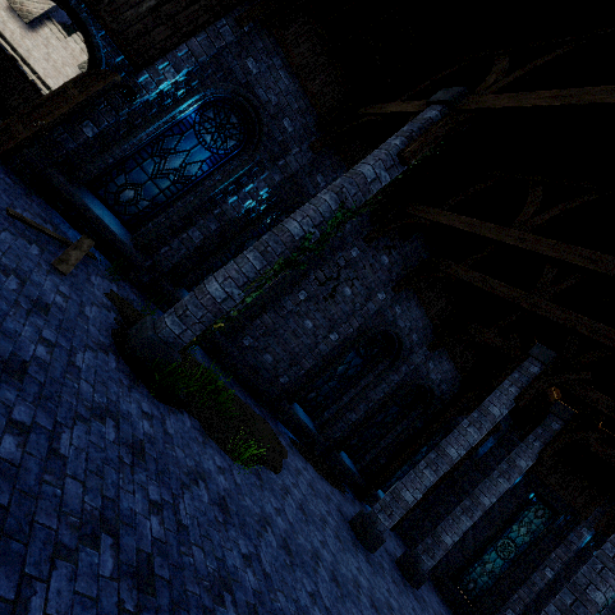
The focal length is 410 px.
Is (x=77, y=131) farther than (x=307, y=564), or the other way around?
(x=77, y=131)

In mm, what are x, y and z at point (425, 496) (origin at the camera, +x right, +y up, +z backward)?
(4892, -7678, -16821)

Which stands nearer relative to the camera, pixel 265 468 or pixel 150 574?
pixel 150 574

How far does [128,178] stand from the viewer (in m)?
9.22

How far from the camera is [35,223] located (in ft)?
22.0

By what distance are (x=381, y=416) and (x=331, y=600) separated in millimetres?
9244

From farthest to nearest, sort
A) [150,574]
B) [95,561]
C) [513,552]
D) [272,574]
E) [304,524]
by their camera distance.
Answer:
[513,552], [304,524], [272,574], [150,574], [95,561]

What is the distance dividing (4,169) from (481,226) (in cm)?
951

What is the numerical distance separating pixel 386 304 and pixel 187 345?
761cm

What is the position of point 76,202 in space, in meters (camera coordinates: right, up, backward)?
(-4.51, 2.10, -8.36)

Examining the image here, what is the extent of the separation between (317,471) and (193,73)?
1089 centimetres

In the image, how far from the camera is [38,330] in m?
4.76

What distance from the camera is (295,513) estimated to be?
25.8 feet

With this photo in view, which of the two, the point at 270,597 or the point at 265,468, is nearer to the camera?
the point at 270,597

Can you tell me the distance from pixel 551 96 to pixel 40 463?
6.99m

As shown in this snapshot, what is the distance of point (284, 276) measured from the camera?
11052 millimetres

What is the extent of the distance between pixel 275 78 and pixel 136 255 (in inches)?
198

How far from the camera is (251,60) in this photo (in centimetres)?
881

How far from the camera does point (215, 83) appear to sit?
853 cm

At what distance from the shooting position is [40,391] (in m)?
4.00

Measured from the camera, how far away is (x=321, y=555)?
24.3ft

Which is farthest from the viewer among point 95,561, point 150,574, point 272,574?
point 272,574

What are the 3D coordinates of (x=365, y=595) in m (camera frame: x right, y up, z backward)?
(1.12, -5.34, -7.88)
